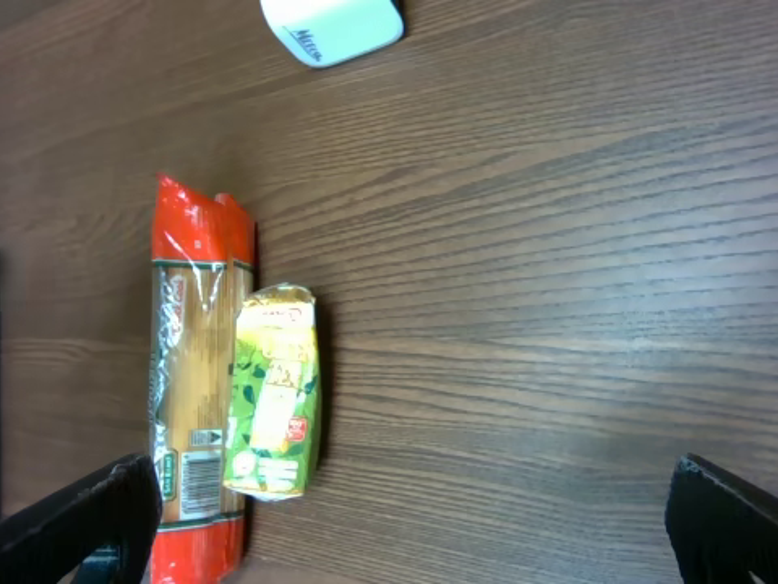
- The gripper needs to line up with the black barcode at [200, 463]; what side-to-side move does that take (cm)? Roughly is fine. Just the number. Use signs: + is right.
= -14
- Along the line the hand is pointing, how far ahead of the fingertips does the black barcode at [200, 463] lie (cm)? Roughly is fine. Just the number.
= 20
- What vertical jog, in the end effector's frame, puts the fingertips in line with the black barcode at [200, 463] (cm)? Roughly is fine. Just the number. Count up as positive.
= -18
